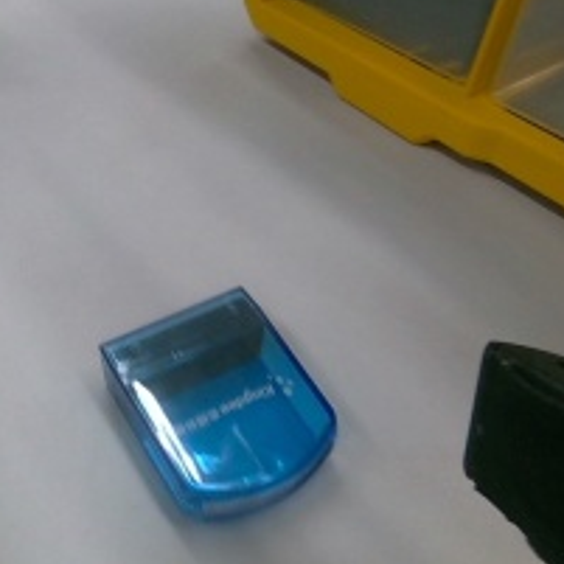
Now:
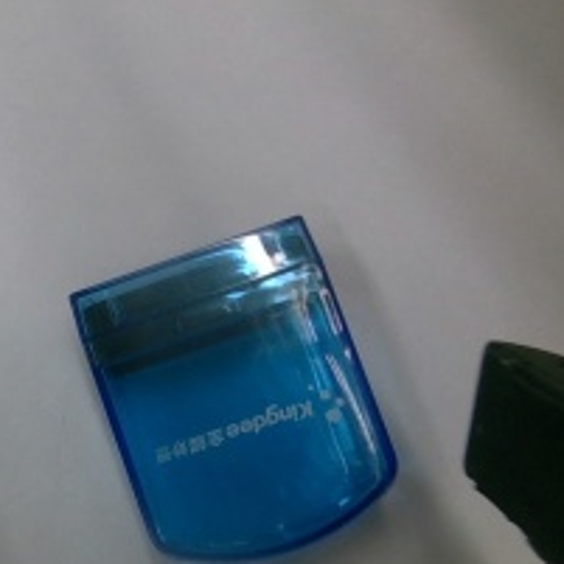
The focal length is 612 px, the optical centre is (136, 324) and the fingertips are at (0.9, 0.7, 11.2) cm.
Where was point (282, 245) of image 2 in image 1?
[233, 305]
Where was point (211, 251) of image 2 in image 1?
[193, 309]
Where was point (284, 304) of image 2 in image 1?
[244, 336]
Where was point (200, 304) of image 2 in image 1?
[187, 339]
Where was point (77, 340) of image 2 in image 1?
[101, 383]
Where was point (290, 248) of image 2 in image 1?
[239, 305]
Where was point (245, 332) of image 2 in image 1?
[219, 351]
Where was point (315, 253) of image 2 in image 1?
[256, 306]
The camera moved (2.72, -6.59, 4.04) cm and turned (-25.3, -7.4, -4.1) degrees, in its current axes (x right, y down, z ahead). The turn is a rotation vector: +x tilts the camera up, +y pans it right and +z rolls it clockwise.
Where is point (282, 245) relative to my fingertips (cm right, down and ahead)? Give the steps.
In image 1: (233, 305)
Lens distortion: small
With the camera's turn undone = (233, 305) rotated by (25.3, 7.4, 4.1) degrees = (347, 17)
Parallax in y = 17 - 245 = -228 px
Pixels from centre = 17 - 324 = -307 px
Depth = (focal length * move down - pixels from centre * move ahead) / parallax = (612 * (-6.59) - (-307) * 4.04) / (-228) = (-4033.08 - (-1240.28)) / (-228) = -2792.8 / (-228) = 12.2 cm
Right of the camera = (x - centre x) * depth / focal length = (282 - 136) * 12.2 / 612 = 2.9 cm
Down from the camera = (y - centre y) * depth / focal length = (245 - 324) * 12.2 / 612 = -1.6 cm
Offset = (right, down, depth) - fingertips = (2.9, -1.6, 12.2) - (0.9, 0.7, 11.2) = (2.0, -2.3, 1.0) cm
Between the fingers? no
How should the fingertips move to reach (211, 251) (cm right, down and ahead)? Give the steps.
In image 1: (193, 309)
Lens distortion: small
With the camera's turn undone = (193, 309) rotated by (25.3, 7.4, 4.1) degrees = (299, 20)
Parallax in y = 20 - 251 = -231 px
Pixels from centre = 20 - 324 = -304 px
Depth = (focal length * move down - pixels from centre * move ahead) / parallax = (612 * (-6.59) - (-304) * 4.04) / (-231) = (-4033.08 - (-1228.16)) / (-231) = -2804.92 / (-231) = 12.1 cm
Right of the camera = (x - centre x) * depth / focal length = (211 - 136) * 12.1 / 612 = 1.5 cm
Down from the camera = (y - centre y) * depth / focal length = (251 - 324) * 12.1 / 612 = -1.4 cm
Offset = (right, down, depth) - fingertips = (1.5, -1.4, 12.1) - (0.9, 0.7, 11.2) = (0.6, -2.1, 0.9) cm
Between the fingers? maybe
